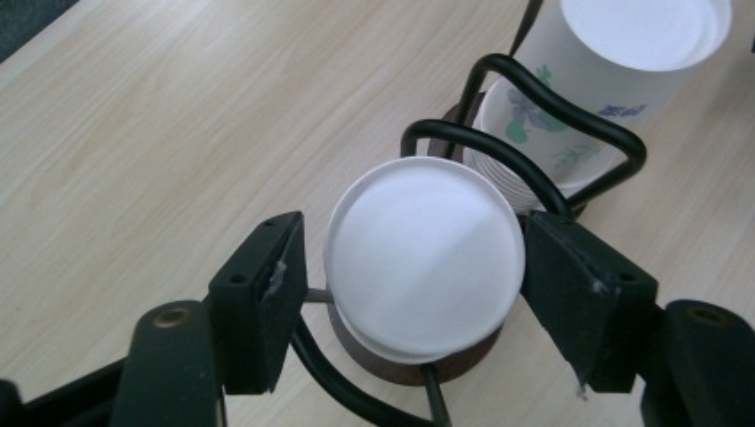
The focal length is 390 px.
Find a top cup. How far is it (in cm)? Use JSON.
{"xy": [424, 258], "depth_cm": 9.0}
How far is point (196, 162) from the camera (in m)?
0.267
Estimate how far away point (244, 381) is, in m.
0.072
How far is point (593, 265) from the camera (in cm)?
7.2
